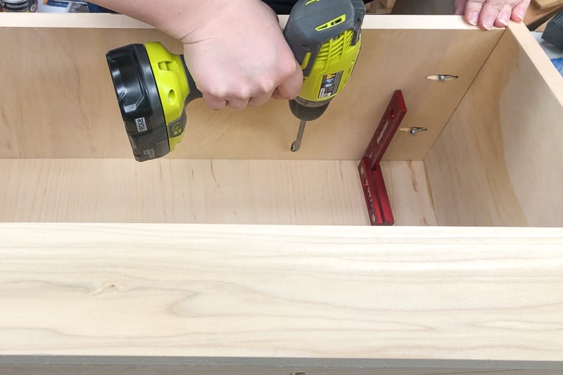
Prompt: Estimate the camera's range to the red metal tool near (374,159).
Options: 184.3 centimetres | 101.1 centimetres | 55.5 centimetres
Response: 101.1 centimetres

Prompt: Is the spot at pixel (229,15) further away from the camera than the spot at pixel (232,135)?
Options: No | Yes
Response: No

Prompt: Which object has the greater depth, the drill chuck near (307,108) or the spot at pixel (127,260)?
Options: the drill chuck near (307,108) | the spot at pixel (127,260)
Response: the drill chuck near (307,108)

Prompt: What's the z-distance of the spot at pixel (497,74) from the camera?
Options: 90.6 centimetres | 193.1 centimetres
Response: 90.6 centimetres

Prompt: How far is the red metal tool near (374,159) located from the spot at pixel (497,74)?
Options: 19.8 centimetres | 68.4 centimetres | 29.9 centimetres | 45.2 centimetres
Response: 19.8 centimetres

